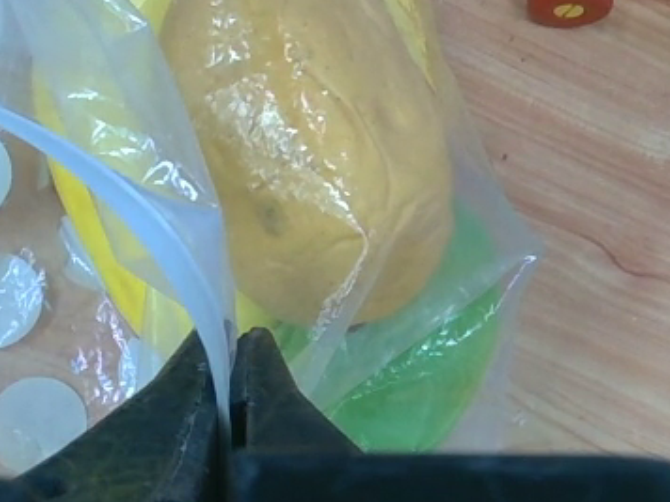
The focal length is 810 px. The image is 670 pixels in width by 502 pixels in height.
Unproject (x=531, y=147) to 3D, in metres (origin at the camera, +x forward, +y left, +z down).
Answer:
(0.278, -0.065, -0.035)

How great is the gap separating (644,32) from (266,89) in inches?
6.91

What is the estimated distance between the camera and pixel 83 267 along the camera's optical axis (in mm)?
241

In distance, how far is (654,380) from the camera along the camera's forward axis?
0.898 ft

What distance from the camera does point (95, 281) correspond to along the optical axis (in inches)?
9.48

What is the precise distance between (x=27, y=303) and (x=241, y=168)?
0.345ft

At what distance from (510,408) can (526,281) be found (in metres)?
0.041

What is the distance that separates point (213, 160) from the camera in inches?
6.79

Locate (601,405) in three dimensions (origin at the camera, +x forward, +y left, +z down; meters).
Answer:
(0.269, -0.085, 0.050)

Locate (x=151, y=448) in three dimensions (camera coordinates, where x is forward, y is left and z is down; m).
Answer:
(0.087, 0.020, 0.021)

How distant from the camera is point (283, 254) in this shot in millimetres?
175

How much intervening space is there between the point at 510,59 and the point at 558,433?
0.126 m

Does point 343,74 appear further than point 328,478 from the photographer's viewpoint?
Yes

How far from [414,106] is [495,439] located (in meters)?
0.124

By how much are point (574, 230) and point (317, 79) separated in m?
0.136

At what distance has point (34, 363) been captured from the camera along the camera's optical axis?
239 mm

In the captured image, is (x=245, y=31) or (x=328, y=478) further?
(x=245, y=31)

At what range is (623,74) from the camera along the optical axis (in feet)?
0.942

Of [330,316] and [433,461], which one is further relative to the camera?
[330,316]

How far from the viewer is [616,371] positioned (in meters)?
0.272

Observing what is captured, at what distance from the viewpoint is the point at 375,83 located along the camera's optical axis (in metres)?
0.180
